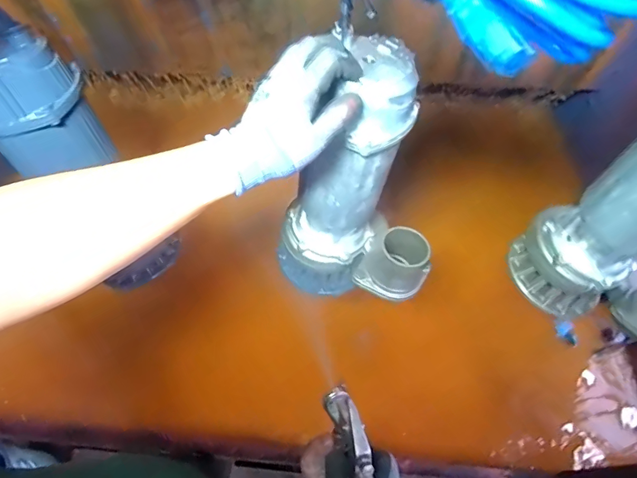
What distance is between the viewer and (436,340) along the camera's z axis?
4.040ft

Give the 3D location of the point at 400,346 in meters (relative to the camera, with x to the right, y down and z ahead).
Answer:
(0.244, 0.321, 1.246)

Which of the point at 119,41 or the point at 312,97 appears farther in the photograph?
the point at 119,41

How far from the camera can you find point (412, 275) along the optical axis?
2.092 ft

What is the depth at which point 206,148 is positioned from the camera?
1.336 feet

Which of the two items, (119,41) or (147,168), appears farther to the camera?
(119,41)

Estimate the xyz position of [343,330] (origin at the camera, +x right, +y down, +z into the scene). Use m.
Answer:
(0.075, 0.282, 1.287)

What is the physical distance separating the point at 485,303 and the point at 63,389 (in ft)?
3.932

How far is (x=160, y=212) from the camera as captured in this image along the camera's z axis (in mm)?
378

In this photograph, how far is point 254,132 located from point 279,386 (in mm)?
997

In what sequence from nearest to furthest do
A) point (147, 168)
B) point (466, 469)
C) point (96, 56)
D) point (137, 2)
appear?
point (147, 168) → point (466, 469) → point (137, 2) → point (96, 56)

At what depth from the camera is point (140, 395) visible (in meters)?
1.207

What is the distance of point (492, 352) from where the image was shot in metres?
1.155

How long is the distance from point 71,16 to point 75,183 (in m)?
1.171

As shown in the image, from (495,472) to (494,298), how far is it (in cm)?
45.2

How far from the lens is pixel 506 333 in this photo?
116.1 centimetres

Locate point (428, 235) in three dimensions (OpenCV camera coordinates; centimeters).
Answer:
(35.3, -1.1, 133.7)

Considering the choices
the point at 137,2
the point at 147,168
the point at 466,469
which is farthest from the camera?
the point at 137,2

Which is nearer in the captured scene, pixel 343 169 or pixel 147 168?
pixel 147 168

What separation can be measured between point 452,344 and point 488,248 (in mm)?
307

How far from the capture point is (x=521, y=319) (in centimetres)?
115.8

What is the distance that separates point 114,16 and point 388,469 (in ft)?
4.491

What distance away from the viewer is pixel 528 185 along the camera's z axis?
4.448 ft
